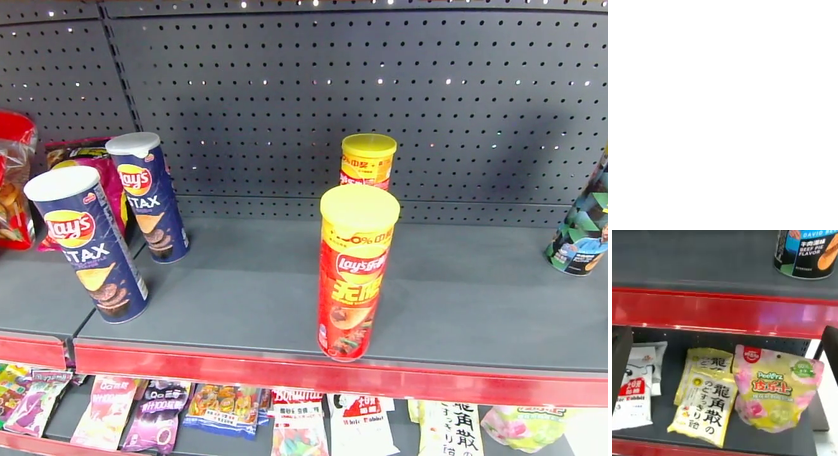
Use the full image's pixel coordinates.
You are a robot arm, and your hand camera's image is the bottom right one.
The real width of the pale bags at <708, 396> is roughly 12.1 centimeters.
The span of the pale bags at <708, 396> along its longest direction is 18.0 centimeters.
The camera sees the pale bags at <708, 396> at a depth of 61.8 centimeters.
